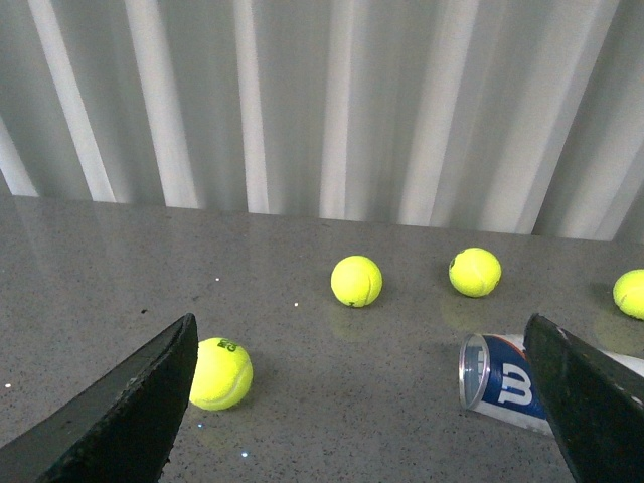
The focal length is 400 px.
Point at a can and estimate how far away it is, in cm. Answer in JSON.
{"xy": [495, 374], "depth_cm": 36.7}
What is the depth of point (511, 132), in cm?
65.2
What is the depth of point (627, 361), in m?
0.375
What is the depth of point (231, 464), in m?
0.343
